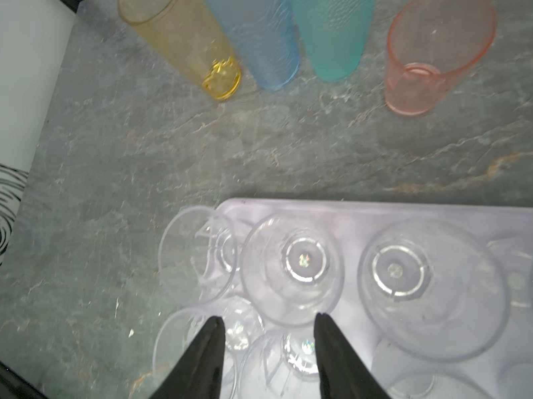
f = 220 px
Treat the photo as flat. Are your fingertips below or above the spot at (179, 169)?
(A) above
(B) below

B

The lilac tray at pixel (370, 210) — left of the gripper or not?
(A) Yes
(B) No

B

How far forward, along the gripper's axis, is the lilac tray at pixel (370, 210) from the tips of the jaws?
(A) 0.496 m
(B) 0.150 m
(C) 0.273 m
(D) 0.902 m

B

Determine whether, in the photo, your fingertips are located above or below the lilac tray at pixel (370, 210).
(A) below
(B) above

A

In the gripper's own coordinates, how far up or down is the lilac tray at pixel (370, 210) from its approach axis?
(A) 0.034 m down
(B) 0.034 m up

A

